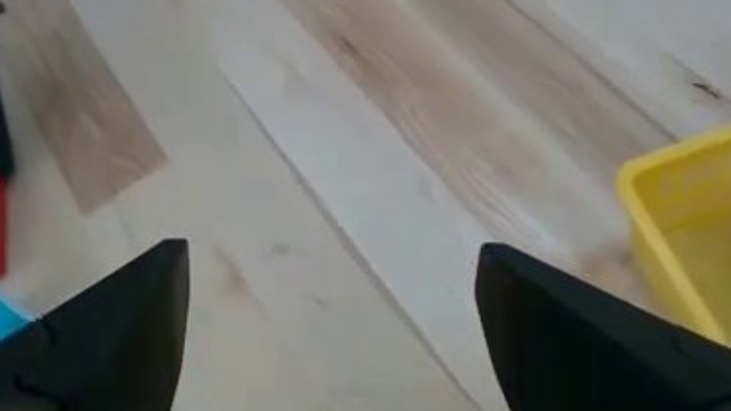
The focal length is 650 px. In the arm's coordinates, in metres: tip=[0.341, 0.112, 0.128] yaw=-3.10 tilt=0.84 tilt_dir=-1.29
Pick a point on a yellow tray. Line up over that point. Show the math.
Yellow tray: pixel (722, 227)
Spot straight below the gripper: (406, 377)
Gap right in the picture: about 0.113 m
Gap up in the picture: about 0.046 m
Picture right, in the arm's axes = (cos(yaw), sin(yaw)) = (cos(-3.10), sin(-3.10)) = (-0.999, -0.042)
Picture up, in the arm's axes = (-sin(yaw), cos(yaw)) = (0.042, -0.999)
Move = gap right * picture right + gap up * picture up = 0.113 * (-0.999, -0.042) + 0.046 * (0.042, -0.999) = (-0.111, -0.051) m
New position = tip + move = (0.341, 0.112) + (-0.111, -0.051) = (0.230, 0.061) m
Distance to move = sqrt((-0.111)^2 + (-0.051)^2) = 0.122 m
Lined up already (within 0.02 m)? 0.122 >= 0.02, so no
